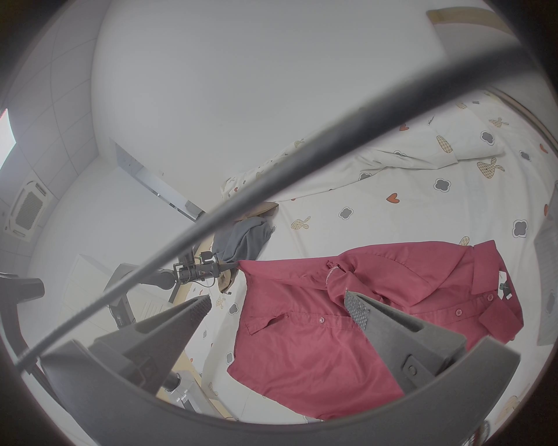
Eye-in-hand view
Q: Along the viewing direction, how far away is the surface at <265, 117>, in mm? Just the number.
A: 895
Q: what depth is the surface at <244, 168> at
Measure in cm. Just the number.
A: 132
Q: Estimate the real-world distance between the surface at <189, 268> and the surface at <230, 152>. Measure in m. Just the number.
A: 1.10
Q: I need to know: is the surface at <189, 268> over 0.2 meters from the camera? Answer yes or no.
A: yes
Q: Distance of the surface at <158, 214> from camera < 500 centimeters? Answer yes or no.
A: yes
